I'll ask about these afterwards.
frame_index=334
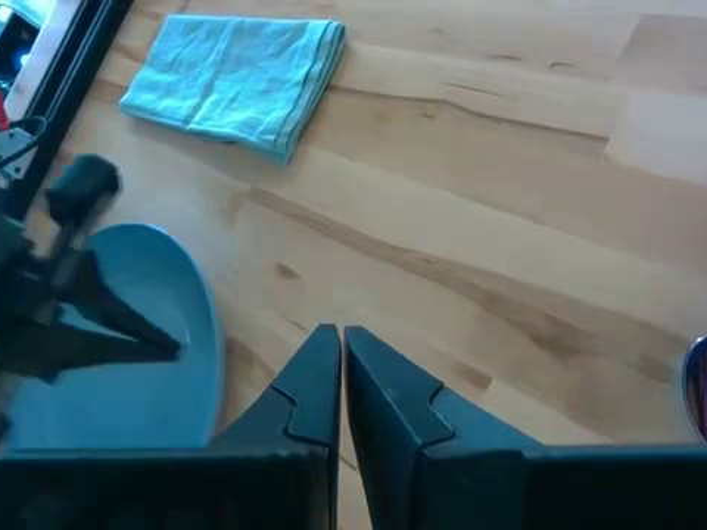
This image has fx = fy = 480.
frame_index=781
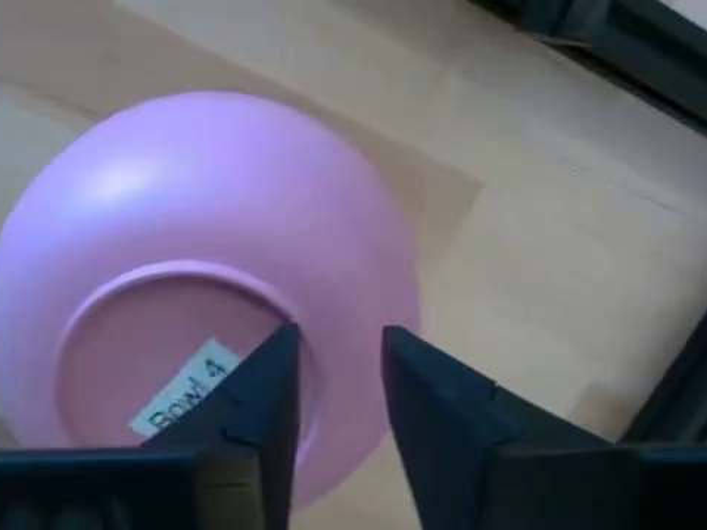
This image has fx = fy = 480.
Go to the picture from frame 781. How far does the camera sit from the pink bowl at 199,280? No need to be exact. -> around 103 millimeters
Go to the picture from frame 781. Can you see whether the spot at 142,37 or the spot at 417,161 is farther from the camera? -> the spot at 417,161
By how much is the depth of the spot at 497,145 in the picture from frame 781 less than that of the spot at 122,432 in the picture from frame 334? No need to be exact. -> 169 millimeters
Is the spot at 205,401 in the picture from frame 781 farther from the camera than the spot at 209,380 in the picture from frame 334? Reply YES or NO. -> NO
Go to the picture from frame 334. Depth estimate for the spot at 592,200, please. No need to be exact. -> around 268 millimeters
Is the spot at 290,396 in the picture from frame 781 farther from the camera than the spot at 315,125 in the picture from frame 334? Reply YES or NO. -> NO
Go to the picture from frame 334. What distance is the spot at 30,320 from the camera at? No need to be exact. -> around 223 millimeters
